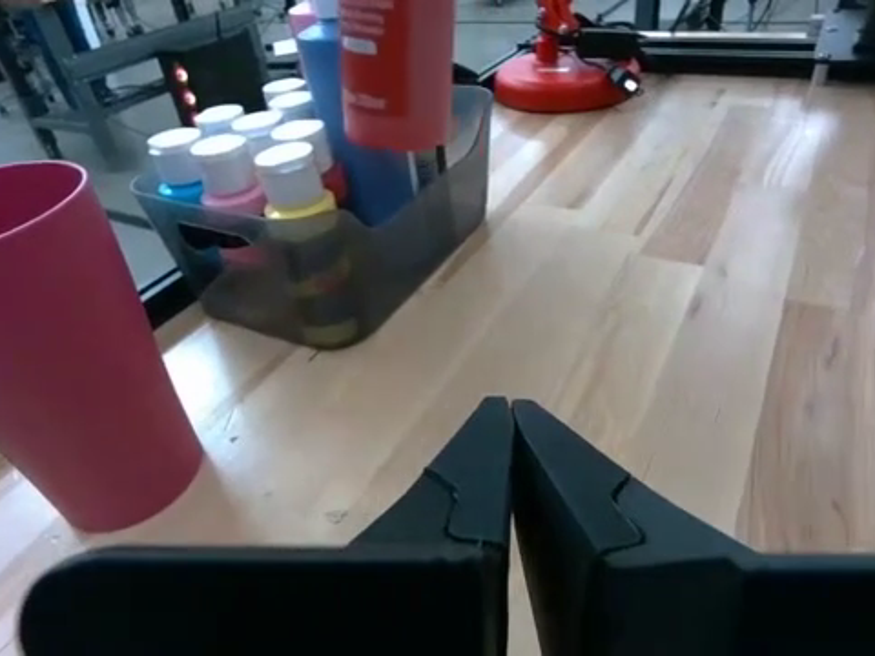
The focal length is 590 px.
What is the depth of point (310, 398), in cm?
28.9
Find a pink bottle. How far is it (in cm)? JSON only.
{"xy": [298, 130], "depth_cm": 29.2}
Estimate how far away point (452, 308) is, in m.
0.34
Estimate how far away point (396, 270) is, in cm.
32.5
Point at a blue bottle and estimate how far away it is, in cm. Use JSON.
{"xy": [380, 175], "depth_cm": 31.6}
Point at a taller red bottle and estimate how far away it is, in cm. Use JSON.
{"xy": [396, 30], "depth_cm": 24.4}
